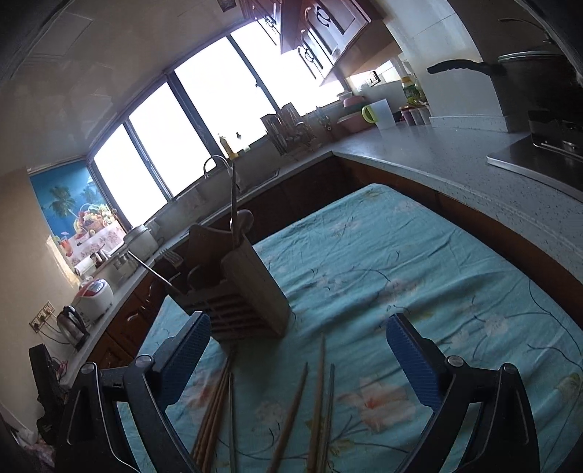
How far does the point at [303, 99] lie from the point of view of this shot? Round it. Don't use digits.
One hundred sixty-eight centimetres

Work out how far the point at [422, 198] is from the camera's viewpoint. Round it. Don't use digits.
Forty-three centimetres

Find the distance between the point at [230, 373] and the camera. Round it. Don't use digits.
Twenty-seven centimetres

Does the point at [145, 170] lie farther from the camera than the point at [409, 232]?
Yes

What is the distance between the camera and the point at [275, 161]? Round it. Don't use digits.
One hundred sixty-seven centimetres

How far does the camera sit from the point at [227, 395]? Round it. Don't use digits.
Twenty-three centimetres

